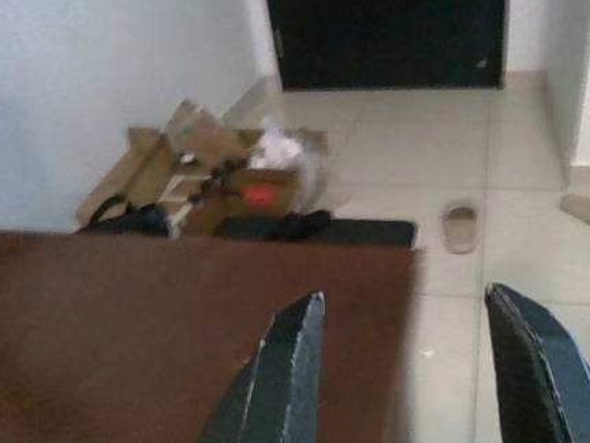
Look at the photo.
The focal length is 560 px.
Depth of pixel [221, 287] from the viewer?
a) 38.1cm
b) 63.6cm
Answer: a)
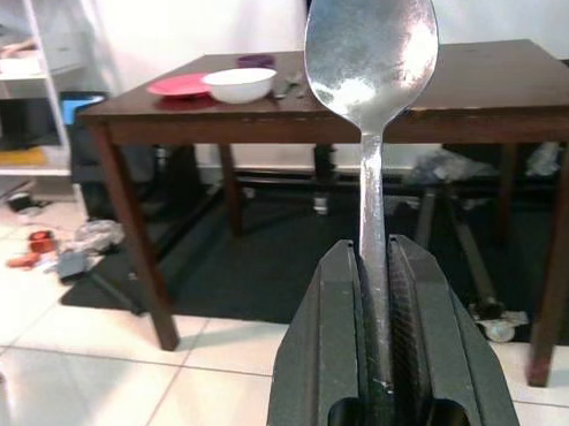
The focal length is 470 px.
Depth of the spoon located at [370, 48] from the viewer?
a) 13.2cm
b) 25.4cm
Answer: a)
